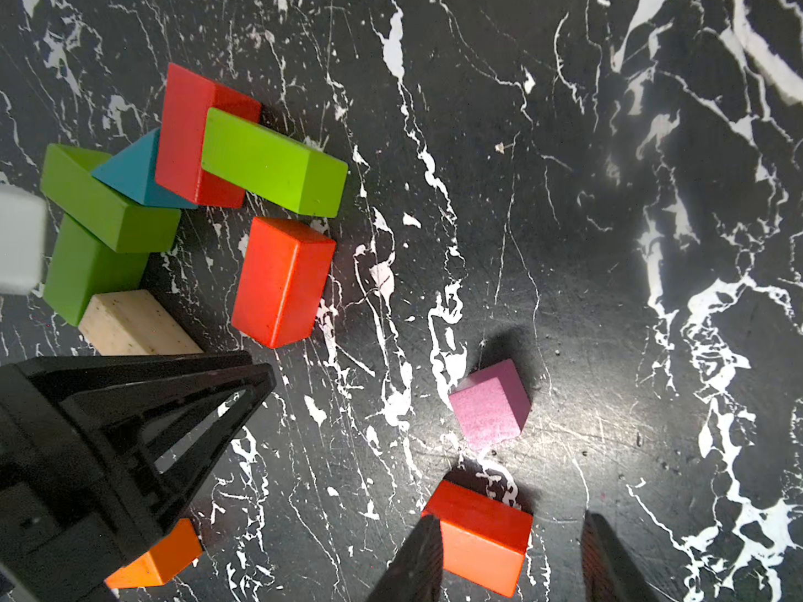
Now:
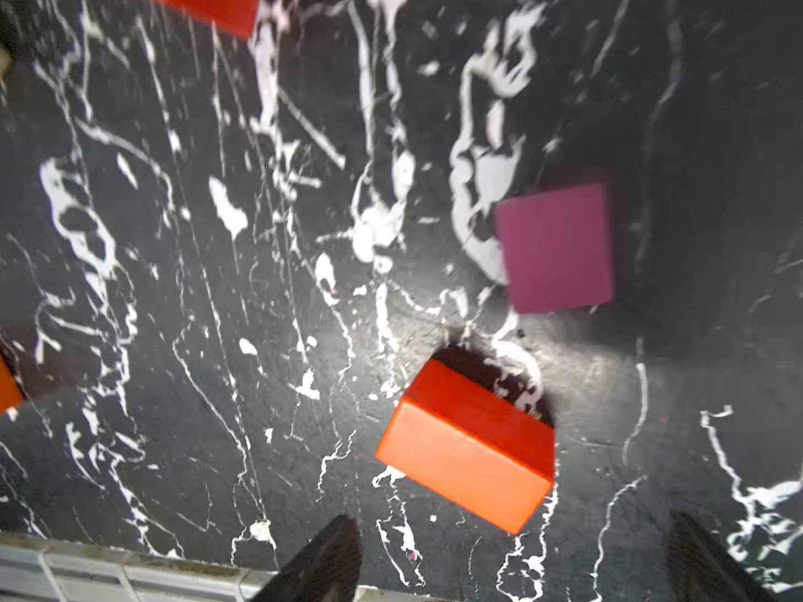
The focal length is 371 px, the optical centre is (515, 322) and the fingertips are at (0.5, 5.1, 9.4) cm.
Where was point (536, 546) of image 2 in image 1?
out of view
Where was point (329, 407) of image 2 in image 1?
[386, 523]
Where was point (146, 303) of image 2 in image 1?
[273, 474]
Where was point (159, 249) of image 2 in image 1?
[279, 440]
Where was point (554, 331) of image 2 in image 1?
[513, 448]
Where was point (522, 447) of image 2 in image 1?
[504, 532]
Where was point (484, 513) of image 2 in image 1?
[492, 586]
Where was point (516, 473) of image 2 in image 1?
[501, 552]
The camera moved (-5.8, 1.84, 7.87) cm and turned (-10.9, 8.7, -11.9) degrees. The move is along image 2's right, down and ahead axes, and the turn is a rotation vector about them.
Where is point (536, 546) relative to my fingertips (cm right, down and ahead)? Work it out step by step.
Same point in image 1: out of view, so can't triangulate
Depth by eye: about 17.7 cm
Right of the camera: about 1.0 cm
Down from the camera: about 10.0 cm
From the fingertips = (right, down, depth) - fingertips = (1.0, 10.0, 17.7) - (0.5, 5.1, 9.4) = (0.5, 4.9, 8.3) cm
Between the fingers? no
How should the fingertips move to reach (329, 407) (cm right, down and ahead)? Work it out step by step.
Same point in image 1: (386, 523)
Lens distortion: small, but non-square pixels can throw off triangulation
Depth by eye: about 16.6 cm
Right of the camera: about -8.3 cm
Down from the camera: about 3.5 cm
From the fingertips = (right, down, depth) - fingertips = (-8.3, 3.5, 16.6) - (0.5, 5.1, 9.4) = (-8.8, -1.6, 7.2) cm
Between the fingers? no
